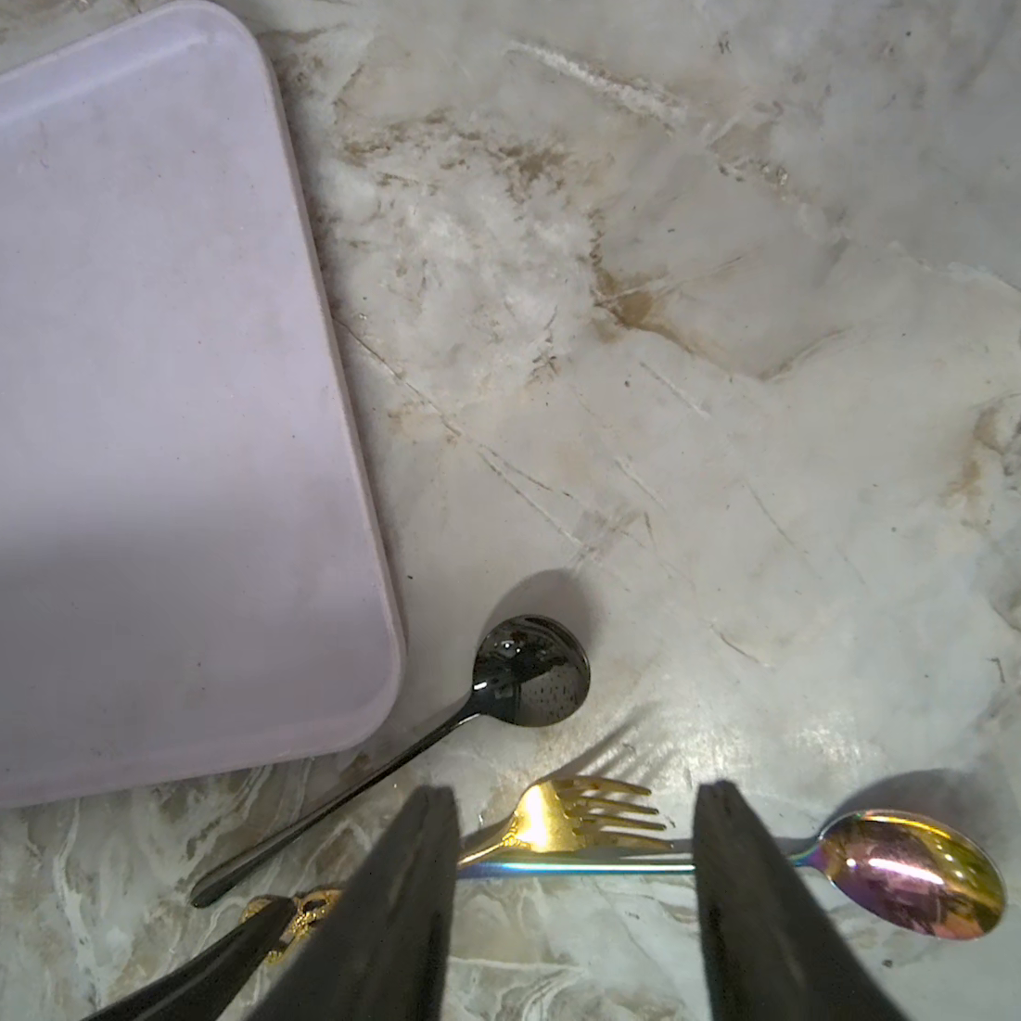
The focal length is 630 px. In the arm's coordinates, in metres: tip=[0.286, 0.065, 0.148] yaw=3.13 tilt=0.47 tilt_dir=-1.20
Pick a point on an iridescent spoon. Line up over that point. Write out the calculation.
Iridescent spoon: pixel (902, 864)
Going straight down, the gripper lands at: (653, 600)
Error right in the picture ≈ 0.082 m
Error up in the picture ≈ -0.074 m
Picture right, in the arm's axes = (cos(yaw), sin(yaw)) = (cos(3.13), sin(3.13)) = (-1.000, 0.012)
Picture up, in the arm's axes = (-sin(yaw), cos(yaw)) = (-0.012, -1.000)
Move = error right × picture right + error up × picture up = 0.082 × (-1.000, 0.012) + (-0.074) × (-0.012, -1.000) = (-0.081, 0.075) m
New position = tip + move = (0.286, 0.065) + (-0.081, 0.075) = (0.205, 0.140) m
Distance to move = √((-0.081)² + 0.075²) = 0.110 m
Already lined up (within 0.02 m)? 0.110 ≥ 0.02, so no
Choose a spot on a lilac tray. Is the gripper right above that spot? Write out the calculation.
Lilac tray: pixel (62, 242)
Going straight down, the gripper lands at: (653, 600)
Error right in the picture ≈ -0.245 m
Error up in the picture ≈ 0.130 m
Picture right, in the arm's axes = (cos(yaw), sin(yaw)) = (cos(3.13), sin(3.13)) = (-1.000, 0.012)
Picture up, in the arm's axes = (-sin(yaw), cos(yaw)) = (-0.012, -1.000)
Move = error right × picture right + error up × picture up = -0.245 × (-1.000, 0.012) + 0.130 × (-0.012, -1.000) = (0.243, -0.133) m
New position = tip + move = (0.286, 0.065) + (0.243, -0.133) = (0.529, -0.068) m
Distance to move = √(0.243² + (-0.133)²) = 0.277 m
Lined up (within 0.02 m)? 0.277 ≥ 0.02, so no
